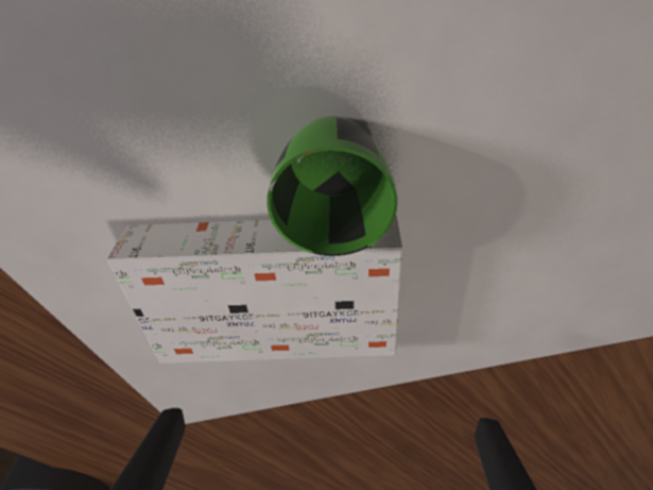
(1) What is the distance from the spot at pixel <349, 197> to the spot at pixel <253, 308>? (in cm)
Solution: 7.1 cm
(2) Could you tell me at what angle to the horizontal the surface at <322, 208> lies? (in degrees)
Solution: 78 degrees
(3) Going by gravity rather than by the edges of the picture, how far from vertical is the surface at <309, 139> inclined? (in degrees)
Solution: 4 degrees
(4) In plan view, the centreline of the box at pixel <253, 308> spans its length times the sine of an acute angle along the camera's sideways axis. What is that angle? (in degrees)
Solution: 85 degrees
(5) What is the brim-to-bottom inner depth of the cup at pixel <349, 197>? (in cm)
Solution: 3.4 cm
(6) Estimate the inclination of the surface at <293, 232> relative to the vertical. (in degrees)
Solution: 2 degrees
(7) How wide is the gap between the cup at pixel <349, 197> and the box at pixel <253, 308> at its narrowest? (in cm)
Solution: 1.0 cm
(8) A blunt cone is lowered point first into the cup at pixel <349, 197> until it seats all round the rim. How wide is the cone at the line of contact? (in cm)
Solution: 4.4 cm
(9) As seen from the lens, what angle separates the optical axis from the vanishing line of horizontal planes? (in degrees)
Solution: 51 degrees
